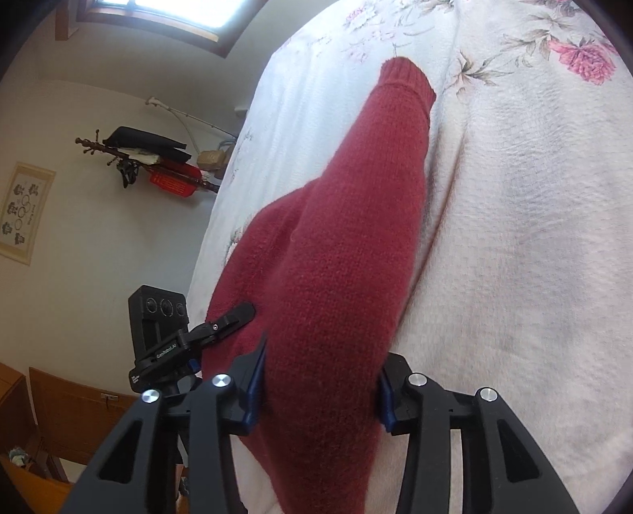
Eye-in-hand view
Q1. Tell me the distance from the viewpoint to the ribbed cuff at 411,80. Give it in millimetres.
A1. The ribbed cuff at 411,80 sits about 133 mm away.

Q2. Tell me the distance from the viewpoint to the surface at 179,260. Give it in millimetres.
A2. The surface at 179,260 sits about 2070 mm away.

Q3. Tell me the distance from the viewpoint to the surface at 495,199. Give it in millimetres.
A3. The surface at 495,199 sits about 131 mm away.

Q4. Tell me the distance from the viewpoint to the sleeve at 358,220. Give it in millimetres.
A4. The sleeve at 358,220 sits about 101 mm away.

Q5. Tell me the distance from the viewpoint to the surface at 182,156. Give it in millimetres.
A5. The surface at 182,156 sits about 1637 mm away.

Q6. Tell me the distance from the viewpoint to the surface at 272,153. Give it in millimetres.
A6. The surface at 272,153 sits about 544 mm away.

